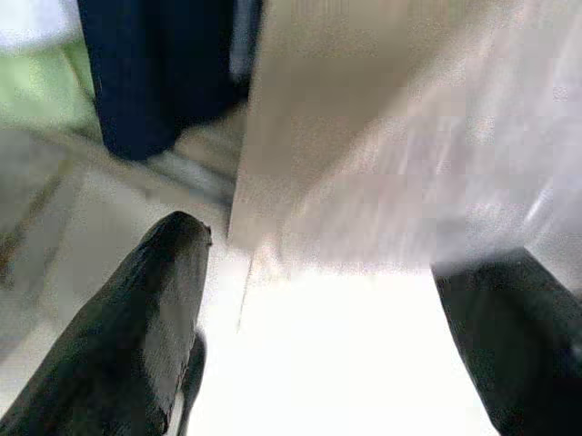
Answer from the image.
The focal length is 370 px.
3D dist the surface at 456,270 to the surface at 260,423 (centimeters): 59.3
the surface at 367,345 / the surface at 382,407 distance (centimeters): 9.8
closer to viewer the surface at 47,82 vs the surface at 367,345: surface at 47,82
